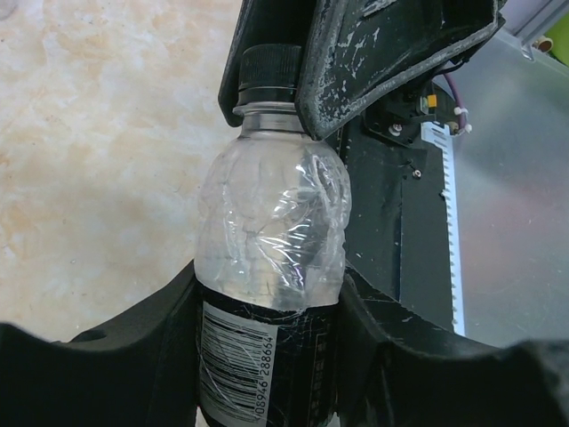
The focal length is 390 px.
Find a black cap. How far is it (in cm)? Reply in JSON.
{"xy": [270, 61], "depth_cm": 10.8}
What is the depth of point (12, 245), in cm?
23.2
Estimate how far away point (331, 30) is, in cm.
10.0
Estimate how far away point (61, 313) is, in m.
0.225
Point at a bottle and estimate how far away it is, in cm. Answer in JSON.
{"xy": [276, 190], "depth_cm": 10.5}
